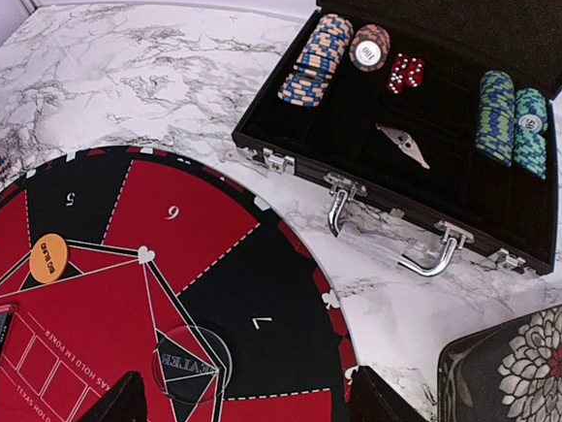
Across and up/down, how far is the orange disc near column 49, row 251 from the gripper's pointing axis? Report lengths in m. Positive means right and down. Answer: (-0.186, 0.063)
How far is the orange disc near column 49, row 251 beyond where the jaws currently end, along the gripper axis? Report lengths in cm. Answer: 18.0
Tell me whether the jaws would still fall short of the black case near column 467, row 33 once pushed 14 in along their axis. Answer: No
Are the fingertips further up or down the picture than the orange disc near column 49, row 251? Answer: Down
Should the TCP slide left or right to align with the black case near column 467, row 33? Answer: right
